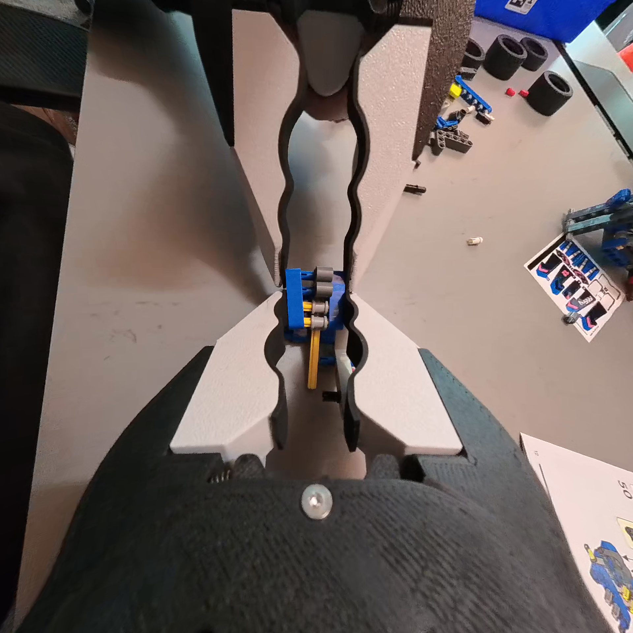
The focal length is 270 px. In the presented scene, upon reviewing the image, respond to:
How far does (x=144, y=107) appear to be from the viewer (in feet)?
0.59

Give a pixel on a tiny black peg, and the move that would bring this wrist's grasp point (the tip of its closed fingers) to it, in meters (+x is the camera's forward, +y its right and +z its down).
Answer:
(330, 395), offset (-0.010, 0.008, 0.057)

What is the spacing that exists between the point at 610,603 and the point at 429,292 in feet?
0.59

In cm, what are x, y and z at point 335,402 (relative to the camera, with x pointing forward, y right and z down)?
(14.9, 1.1, 4.8)

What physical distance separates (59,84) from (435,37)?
28.4 centimetres

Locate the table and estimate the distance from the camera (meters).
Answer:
[479, 308], 0.199 meters

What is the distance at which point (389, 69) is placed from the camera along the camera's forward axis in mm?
97

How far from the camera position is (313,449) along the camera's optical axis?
0.14m

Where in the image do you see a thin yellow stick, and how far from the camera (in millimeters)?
(313, 359), 142 millimeters

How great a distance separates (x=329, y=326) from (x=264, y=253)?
50mm

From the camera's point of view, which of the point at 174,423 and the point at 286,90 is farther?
the point at 286,90

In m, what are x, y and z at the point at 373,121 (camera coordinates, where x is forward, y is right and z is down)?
(0.104, 0.022, -0.076)

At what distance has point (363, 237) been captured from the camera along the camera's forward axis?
0.402 feet

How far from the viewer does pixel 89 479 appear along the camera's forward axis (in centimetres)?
11.2

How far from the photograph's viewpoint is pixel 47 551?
4.03 inches

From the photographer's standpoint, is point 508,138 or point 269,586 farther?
point 508,138

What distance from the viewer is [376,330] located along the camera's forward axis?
0.332 feet

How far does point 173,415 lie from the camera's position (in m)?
0.07

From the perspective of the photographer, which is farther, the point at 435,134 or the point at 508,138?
the point at 508,138

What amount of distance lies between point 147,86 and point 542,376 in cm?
35.0
